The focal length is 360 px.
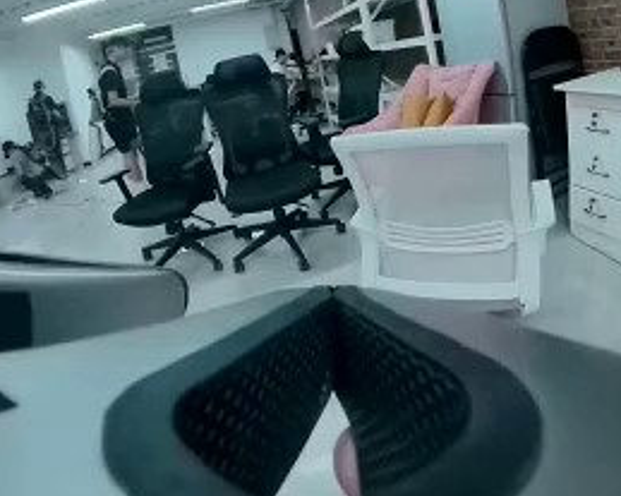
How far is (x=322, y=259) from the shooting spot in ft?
6.66

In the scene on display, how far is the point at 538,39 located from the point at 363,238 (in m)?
1.37

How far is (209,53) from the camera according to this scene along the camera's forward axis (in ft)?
15.29

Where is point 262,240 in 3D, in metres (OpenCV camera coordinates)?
(-0.272, -0.036, 2.116)

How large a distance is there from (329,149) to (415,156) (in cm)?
146.9

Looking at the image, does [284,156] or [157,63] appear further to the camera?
[157,63]

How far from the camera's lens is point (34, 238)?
10.631ft

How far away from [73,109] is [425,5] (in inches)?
211.21

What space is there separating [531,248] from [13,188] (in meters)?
6.68

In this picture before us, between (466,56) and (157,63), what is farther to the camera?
(157,63)

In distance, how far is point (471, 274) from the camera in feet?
3.07

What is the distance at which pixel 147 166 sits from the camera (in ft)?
7.30

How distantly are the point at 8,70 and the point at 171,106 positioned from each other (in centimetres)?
464.2

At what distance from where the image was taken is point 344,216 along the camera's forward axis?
2367mm

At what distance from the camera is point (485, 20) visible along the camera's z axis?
139.9cm

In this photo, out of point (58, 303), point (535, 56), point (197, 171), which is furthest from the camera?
point (197, 171)

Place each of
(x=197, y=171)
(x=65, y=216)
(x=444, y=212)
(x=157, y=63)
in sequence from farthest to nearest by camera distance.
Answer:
1. (x=157, y=63)
2. (x=65, y=216)
3. (x=197, y=171)
4. (x=444, y=212)

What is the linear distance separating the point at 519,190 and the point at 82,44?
19.697 ft

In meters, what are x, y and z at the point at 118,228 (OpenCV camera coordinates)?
(-1.637, -0.086, 3.021)

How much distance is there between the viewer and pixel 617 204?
1.23 metres

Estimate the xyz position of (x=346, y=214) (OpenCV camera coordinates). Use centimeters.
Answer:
(23.3, -21.2, 238.6)

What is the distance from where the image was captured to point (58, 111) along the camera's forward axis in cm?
473.2

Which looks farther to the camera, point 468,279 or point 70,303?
point 468,279
